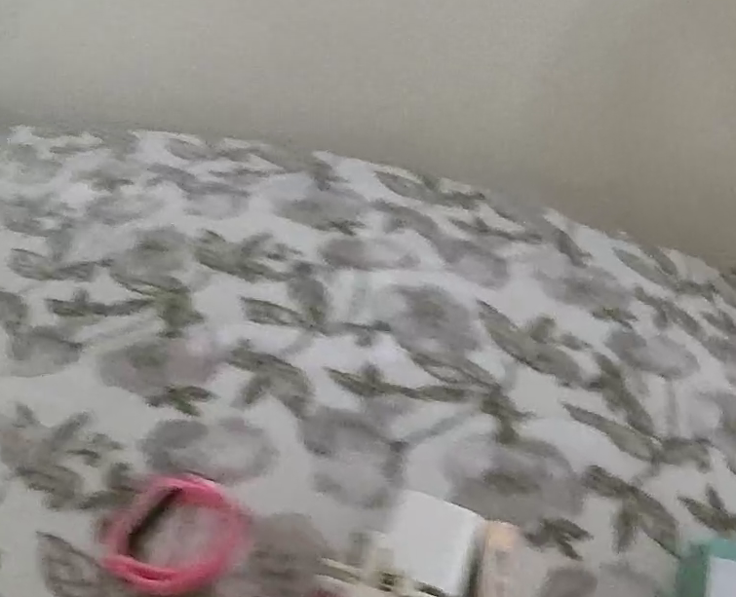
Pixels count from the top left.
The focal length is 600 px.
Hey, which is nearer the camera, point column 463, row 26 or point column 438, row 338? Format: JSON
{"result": "point column 438, row 338"}
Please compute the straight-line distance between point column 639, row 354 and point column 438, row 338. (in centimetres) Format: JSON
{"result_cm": 13.8}
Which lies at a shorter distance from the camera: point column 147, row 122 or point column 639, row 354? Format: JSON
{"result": "point column 639, row 354"}
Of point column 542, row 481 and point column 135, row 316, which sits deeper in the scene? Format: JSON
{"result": "point column 135, row 316"}
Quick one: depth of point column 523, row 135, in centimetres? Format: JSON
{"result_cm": 50.8}
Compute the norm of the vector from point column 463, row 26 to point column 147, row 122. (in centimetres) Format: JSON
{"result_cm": 33.4}
